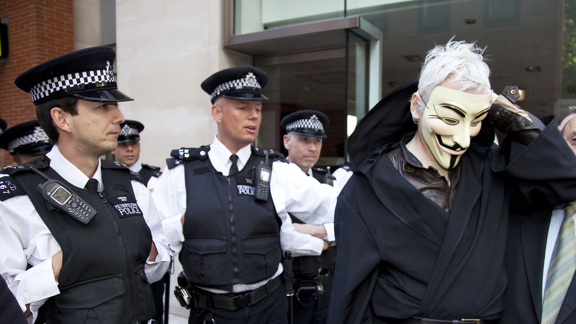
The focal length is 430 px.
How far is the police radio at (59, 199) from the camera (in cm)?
183.0
